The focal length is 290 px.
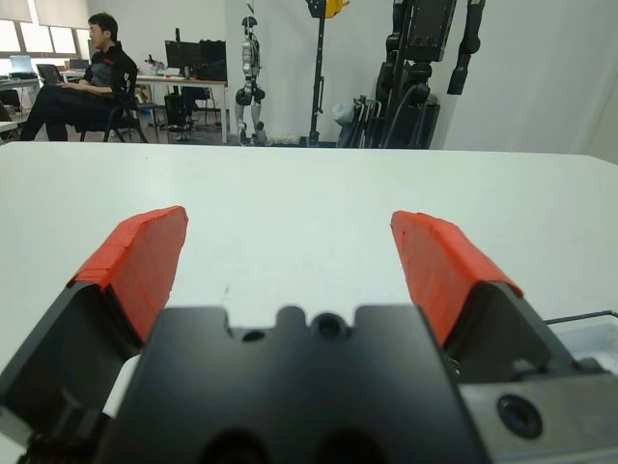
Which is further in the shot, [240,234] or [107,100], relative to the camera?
[107,100]

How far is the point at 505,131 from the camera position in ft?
8.091

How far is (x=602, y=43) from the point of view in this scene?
2071 millimetres

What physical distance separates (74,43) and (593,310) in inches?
212.28

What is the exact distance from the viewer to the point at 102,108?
7.367 ft

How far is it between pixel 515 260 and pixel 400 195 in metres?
0.171

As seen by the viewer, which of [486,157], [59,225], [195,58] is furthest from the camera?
[195,58]

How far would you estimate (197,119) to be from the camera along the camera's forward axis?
151.51 inches

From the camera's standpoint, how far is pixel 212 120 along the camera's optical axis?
3.819 meters

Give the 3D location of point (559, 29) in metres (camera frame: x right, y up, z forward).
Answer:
(2.036, 1.616, 2.083)

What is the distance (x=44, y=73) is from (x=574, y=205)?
430.8 cm

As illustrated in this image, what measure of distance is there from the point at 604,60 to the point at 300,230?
335.9 centimetres

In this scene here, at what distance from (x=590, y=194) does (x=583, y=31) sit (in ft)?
9.215

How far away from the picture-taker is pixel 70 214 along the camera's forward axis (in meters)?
0.318

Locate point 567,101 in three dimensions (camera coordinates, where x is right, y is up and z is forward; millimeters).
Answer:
(2256, 1159, 2294)

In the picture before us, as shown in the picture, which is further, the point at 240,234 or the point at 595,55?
the point at 595,55

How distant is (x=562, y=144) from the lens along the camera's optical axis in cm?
244.6

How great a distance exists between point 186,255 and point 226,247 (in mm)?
36

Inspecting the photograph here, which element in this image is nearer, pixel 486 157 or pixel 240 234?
pixel 240 234

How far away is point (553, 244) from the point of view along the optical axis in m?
0.316

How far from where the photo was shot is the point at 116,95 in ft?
7.538

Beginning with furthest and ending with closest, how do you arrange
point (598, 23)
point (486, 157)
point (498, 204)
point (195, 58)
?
point (195, 58) → point (598, 23) → point (486, 157) → point (498, 204)

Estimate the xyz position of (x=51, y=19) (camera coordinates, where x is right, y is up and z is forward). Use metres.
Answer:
(-3.075, 2.874, 3.588)
